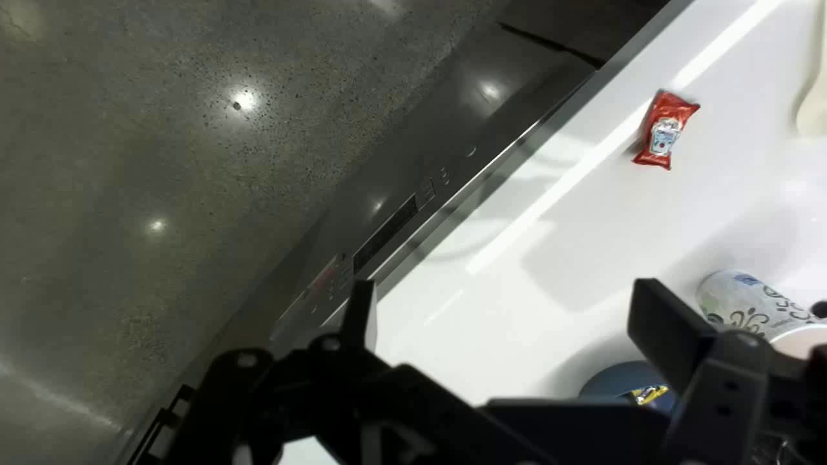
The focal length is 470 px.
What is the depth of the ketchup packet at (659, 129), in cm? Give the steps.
Actual span ≈ 3.5 cm
Edges: (643, 122), (677, 138)
Span in the image = √((677 − 643)² + (138 − 122)²) = 38 px
Distance from the camera = focal length × actual span ÷ span in the image = 470 × 3.5 ÷ 38 = 43.3 cm
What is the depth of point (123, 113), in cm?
127.4
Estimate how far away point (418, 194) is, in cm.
57.6
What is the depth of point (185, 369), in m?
1.683
